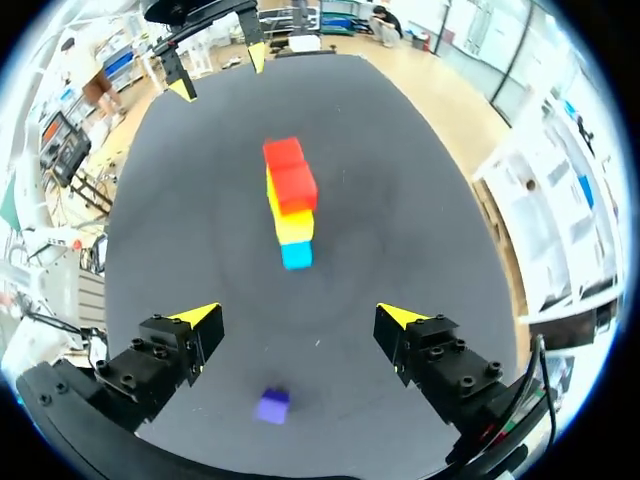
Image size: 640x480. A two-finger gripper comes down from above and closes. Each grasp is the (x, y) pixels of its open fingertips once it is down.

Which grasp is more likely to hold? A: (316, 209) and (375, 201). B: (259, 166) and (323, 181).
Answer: B

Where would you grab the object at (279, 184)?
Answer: [[263, 198], [323, 189]]

